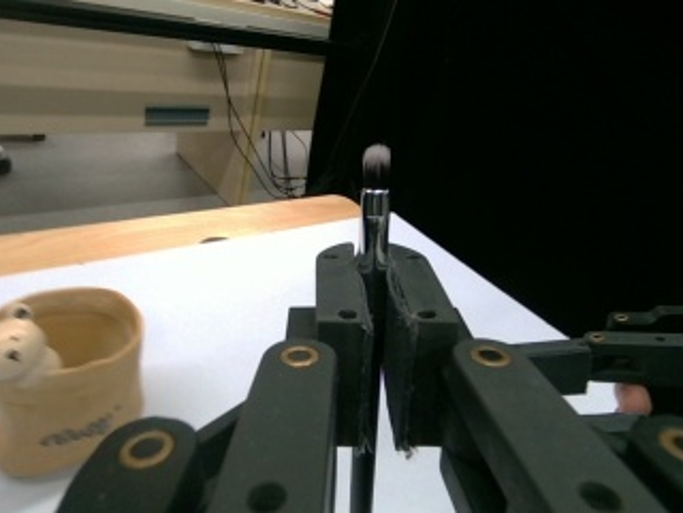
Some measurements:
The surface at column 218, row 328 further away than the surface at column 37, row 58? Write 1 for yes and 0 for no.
0
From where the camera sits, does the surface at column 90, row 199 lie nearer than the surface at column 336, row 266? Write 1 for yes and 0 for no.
0
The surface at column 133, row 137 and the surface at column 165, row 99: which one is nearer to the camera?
the surface at column 165, row 99
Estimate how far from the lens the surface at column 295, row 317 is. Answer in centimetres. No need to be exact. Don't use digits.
nine centimetres
